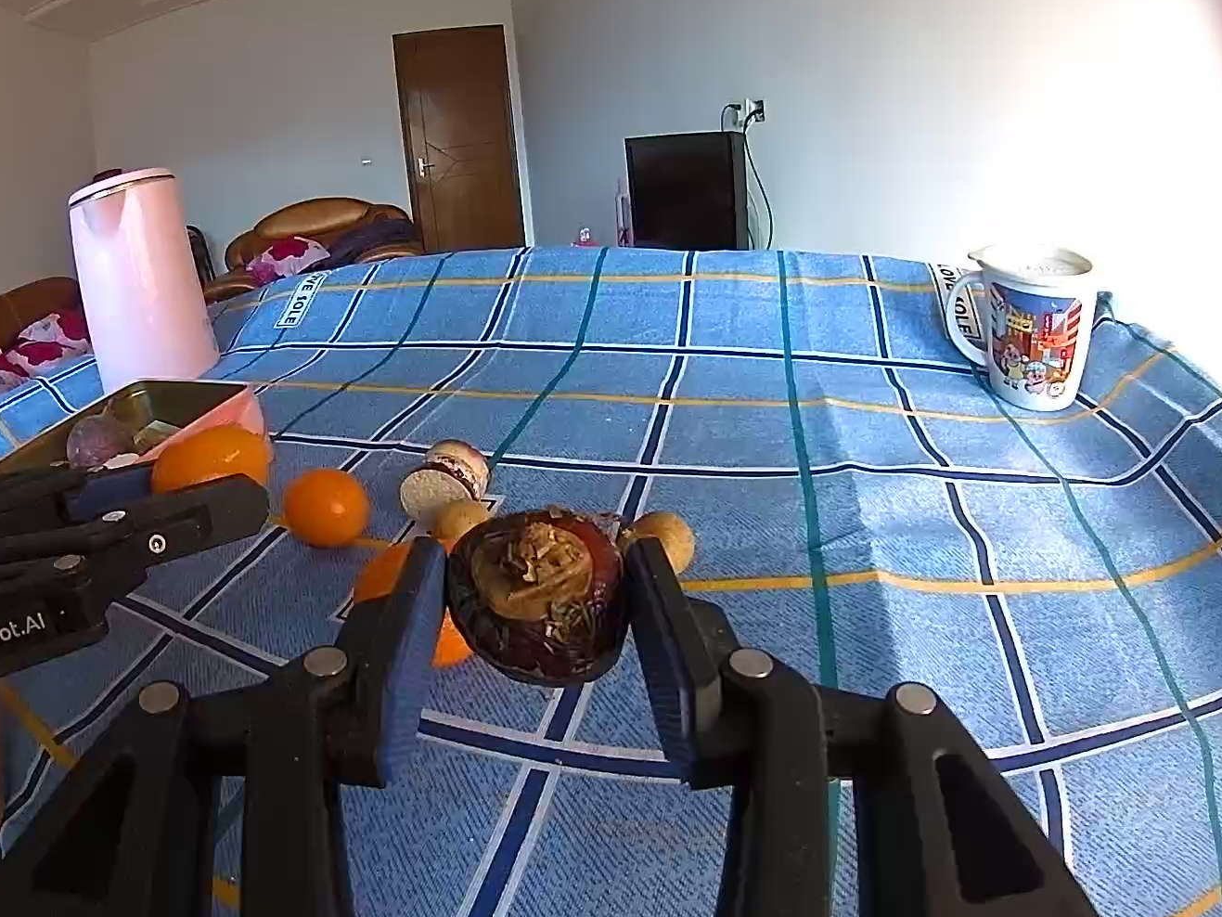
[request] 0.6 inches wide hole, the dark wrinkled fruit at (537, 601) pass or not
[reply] No.
